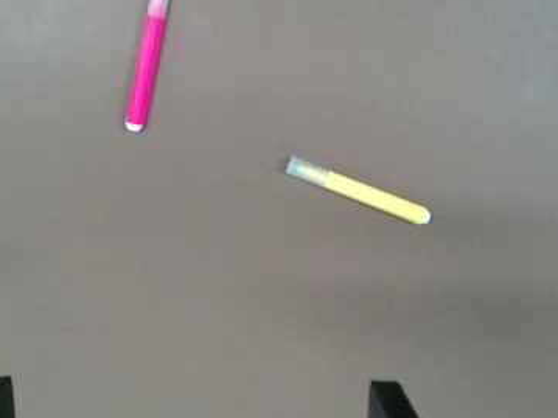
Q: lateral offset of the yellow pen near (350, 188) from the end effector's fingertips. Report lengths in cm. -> 11.2 centimeters right
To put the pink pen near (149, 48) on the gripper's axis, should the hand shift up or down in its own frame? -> up
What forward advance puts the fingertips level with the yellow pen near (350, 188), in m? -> 0.366 meters
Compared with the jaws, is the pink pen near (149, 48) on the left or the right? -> left
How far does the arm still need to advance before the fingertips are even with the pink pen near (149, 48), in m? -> 0.360 meters
